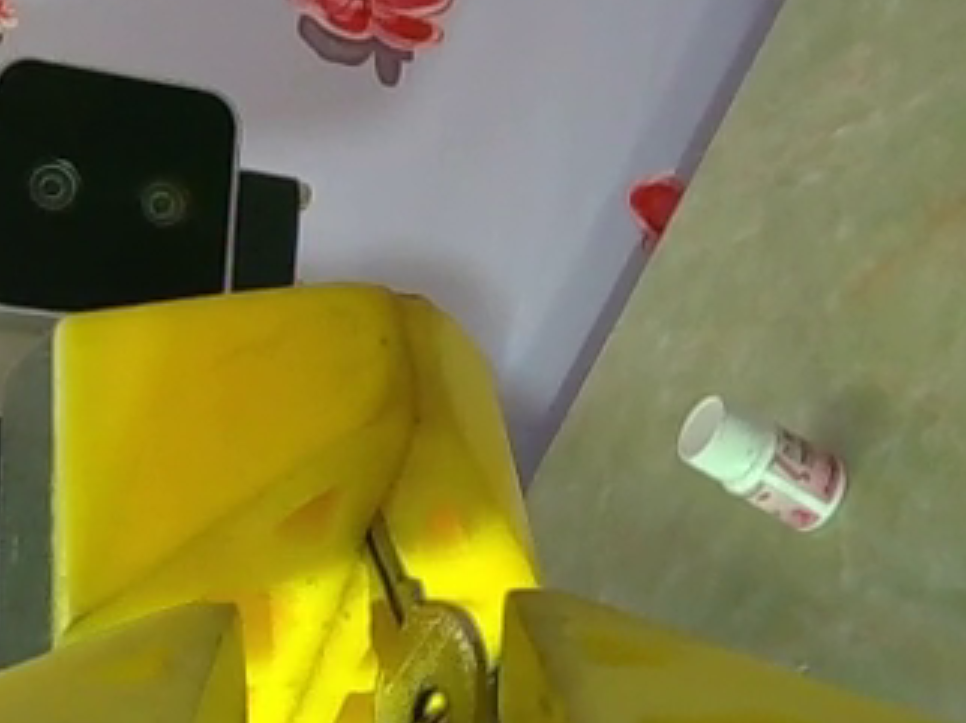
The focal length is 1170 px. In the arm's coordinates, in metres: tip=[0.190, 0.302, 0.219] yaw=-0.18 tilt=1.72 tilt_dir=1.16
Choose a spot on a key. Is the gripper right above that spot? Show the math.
Key: at (433, 679)
Spot straight below the gripper: (404, 669)
Offset right in the picture ≈ 0.001 m
Offset up in the picture ≈ -0.002 m
Picture right, in the arm's axes = (cos(yaw), sin(yaw)) = (cos(-0.18), sin(-0.18)) = (0.984, -0.179)
Picture up, in the arm's axes = (-sin(yaw), cos(yaw)) = (0.179, 0.984)
Move = offset right × picture right + offset up × picture up = 0.001 × (0.984, -0.179) + (-0.002) × (0.179, 0.984) = (0.001, -0.002) m
Target = tip + move = (0.190, 0.302) + (0.001, -0.002) = (0.191, 0.300) m
Distance to move = √(0.001² + (-0.002)²) = 0.002 m
Lined up (within 0.02 m)? 0.002 < 0.02, so yes
